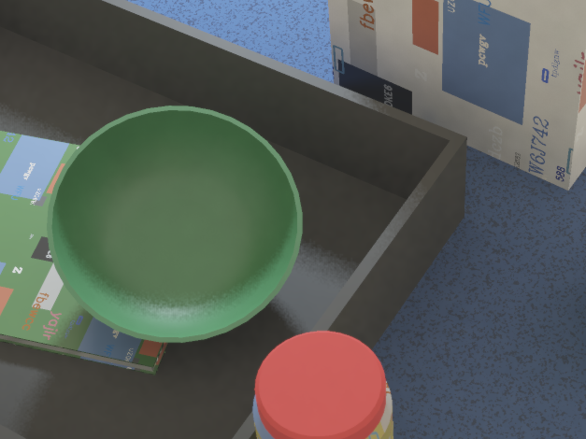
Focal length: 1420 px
<question>What is the true 3D distance from the jar near <322, 399> to the bowl near <174, 224>? (Unit: inches) Roughly is fine. Say it as you would aloud.</question>
<answer>ten inches</answer>
<question>For point <325, 48> and the bowl near <174, 224>, whose distance to the camera is larger?</question>
<answer>point <325, 48></answer>
<question>Seen from the camera, which is farther off, point <360, 51> or the jar near <322, 399>?</question>
<answer>point <360, 51></answer>
<question>Tell me how far into the scene point <61, 312> sits, measured from the camera. (Unit: inches) Roughly is fine. Say it as you would aloud.</question>
<answer>thirty-four inches</answer>
<question>More than 60 inches between the camera and point <50, 180>? Yes or no?</question>
<answer>no</answer>
<question>Tell which is farther away: point <398, 302> or point <29, 30>.</question>
<answer>point <29, 30></answer>
<question>Depth estimate for point <258, 10>, please. (Unit: inches) Roughly is fine. Say it as you would aloud.</question>
<answer>forty-one inches</answer>
